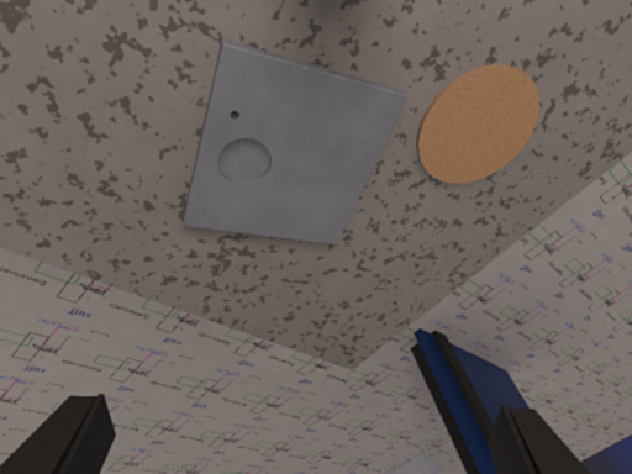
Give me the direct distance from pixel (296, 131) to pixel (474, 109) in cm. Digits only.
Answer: 13.4
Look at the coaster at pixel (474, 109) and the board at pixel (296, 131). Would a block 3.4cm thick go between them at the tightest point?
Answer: No
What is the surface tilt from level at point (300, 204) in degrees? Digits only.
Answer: 0
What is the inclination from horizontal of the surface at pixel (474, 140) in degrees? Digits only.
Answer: 0
